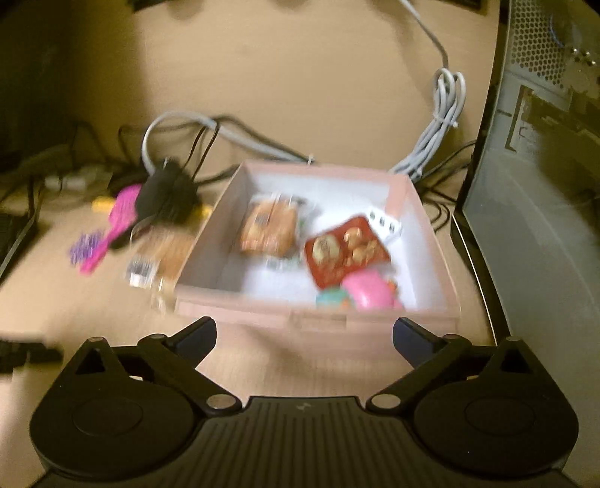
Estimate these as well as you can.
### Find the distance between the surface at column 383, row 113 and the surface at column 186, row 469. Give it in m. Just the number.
0.392

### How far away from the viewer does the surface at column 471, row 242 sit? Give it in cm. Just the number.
27.2

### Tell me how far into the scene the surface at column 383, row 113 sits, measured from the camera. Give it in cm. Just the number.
33.0

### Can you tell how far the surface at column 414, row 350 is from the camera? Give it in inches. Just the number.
4.1

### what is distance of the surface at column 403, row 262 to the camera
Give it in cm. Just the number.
28.9

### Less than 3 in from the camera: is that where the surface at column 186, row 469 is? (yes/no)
yes

